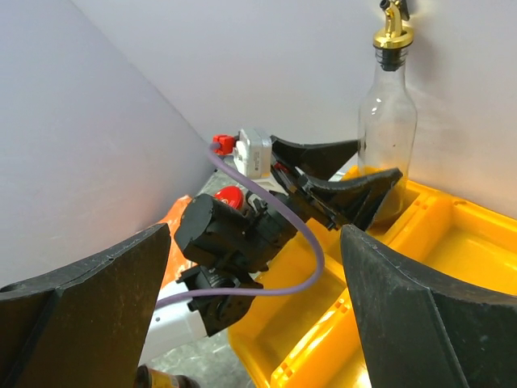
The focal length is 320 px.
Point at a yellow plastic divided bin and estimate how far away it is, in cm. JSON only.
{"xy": [453, 238], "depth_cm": 40.0}
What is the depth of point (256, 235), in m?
0.358
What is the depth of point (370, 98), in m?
0.334
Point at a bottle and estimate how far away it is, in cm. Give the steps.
Position in the image: (388, 111)
Edge pixels: (359, 112), (416, 112)
Size in pixels = 416 - 359 = 57 px
True size ≈ 5.7 cm
Distance from the camera = focal length × true size / size in pixels = 320 × 5.7 / 57 = 32.0 cm
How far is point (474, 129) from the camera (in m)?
0.322
